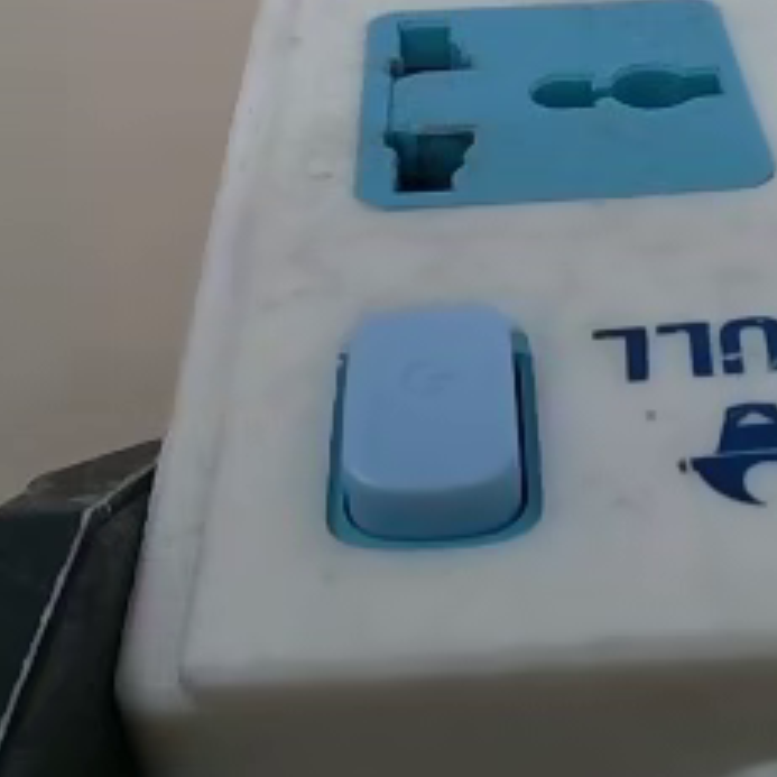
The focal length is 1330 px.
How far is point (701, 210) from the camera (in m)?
0.095
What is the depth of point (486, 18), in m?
0.119
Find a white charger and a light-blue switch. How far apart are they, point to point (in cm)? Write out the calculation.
White charger: at (620, 576), depth: about 7.1 cm
Light-blue switch: at (435, 469), depth: about 7.3 cm
Offset across the image: about 1.1 cm
Depth offset = 7.3 - 7.1 = 0.2 cm
Straight-line distance = sqrt(offset across the image^2 + depth offset^2) = sqrt(1.1^2 + 0.2^2) = 1.1 cm
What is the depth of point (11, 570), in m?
0.070
